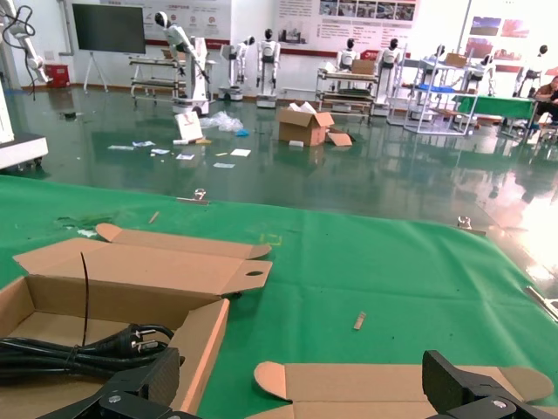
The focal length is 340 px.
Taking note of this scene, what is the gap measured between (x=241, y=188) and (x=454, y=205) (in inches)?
70.00

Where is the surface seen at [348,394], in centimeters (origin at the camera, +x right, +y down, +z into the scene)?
(6.8, 18.4, 34.2)

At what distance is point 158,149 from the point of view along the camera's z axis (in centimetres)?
358.0

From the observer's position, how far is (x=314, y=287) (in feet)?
1.660

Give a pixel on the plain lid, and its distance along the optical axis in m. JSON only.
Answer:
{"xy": [391, 383], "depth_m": 0.359}

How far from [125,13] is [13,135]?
3.570m

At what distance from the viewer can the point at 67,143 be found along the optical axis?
345.1 centimetres

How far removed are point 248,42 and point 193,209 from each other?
5401 mm

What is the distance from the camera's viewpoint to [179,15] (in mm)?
5224

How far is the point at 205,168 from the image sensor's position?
10.521 ft

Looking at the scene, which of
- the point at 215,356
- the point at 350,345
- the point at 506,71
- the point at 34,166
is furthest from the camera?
the point at 506,71

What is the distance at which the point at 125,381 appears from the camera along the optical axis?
0.377ft

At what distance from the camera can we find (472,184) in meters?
3.264

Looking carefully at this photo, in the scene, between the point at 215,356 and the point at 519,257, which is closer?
the point at 215,356

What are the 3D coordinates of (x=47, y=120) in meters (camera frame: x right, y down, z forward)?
(-2.868, -1.127, 4.152)

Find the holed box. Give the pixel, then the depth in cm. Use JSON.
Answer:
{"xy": [131, 270], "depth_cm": 44.1}

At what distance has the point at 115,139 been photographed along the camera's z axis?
3.717m

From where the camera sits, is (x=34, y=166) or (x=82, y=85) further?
(x=82, y=85)

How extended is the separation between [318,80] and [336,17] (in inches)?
38.28
